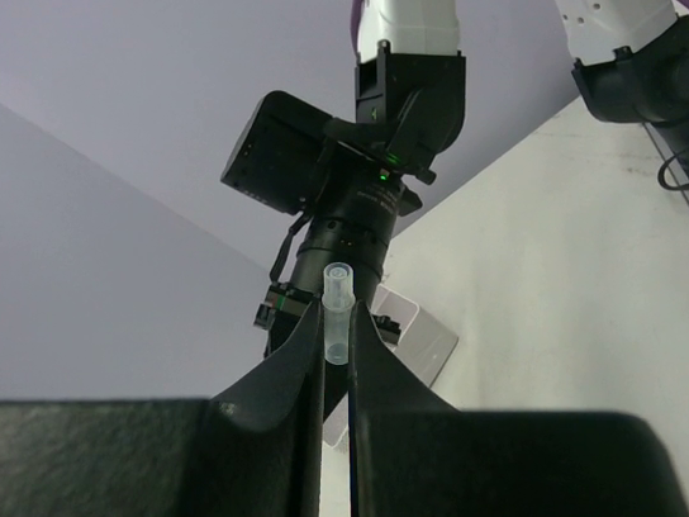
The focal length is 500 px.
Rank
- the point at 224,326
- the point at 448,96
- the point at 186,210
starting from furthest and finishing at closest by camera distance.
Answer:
the point at 186,210 > the point at 224,326 > the point at 448,96

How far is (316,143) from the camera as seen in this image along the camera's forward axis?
0.309m

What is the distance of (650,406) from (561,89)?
1.659 ft

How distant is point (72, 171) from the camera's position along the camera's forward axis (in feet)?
3.009

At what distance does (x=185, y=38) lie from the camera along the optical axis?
76.1 cm

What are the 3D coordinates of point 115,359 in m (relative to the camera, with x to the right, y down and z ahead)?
(-0.359, 0.158, 0.788)

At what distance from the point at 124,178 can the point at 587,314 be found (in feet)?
2.843

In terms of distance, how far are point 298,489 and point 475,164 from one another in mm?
800

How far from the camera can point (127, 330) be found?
2.705ft

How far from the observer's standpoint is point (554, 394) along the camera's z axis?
0.436 m

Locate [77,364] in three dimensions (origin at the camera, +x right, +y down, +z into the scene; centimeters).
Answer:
(-39.8, 15.8, 74.9)

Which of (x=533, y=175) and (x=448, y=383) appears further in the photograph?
(x=533, y=175)

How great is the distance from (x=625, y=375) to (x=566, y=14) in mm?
291

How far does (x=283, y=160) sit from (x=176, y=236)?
2.433 ft

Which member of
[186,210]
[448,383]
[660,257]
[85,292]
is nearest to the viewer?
[660,257]

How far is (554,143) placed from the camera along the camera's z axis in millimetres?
654

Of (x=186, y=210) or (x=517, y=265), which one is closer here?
(x=517, y=265)

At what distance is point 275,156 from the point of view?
30.4cm

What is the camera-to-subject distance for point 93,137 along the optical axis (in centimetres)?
92.2

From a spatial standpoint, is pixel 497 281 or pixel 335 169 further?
pixel 497 281

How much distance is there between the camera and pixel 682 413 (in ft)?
1.114

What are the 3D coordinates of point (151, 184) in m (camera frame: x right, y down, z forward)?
(-0.378, -0.145, 0.977)

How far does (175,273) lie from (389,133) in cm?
72.8
